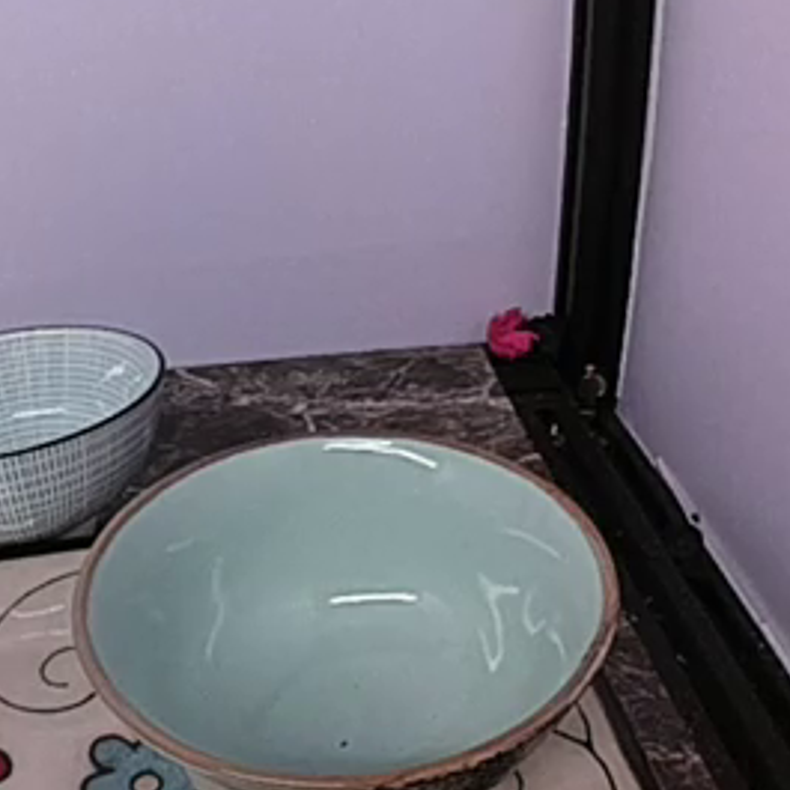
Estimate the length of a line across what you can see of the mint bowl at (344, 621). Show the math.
Actual size ≈ 11.6 cm
Edges: (79, 635), (611, 592)
Size in pixels = sqrt((611 - 79)^2 + (635 - 592)^2) = 534 px
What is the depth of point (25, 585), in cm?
30.7
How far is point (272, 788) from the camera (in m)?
0.18
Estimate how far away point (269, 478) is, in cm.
26.6
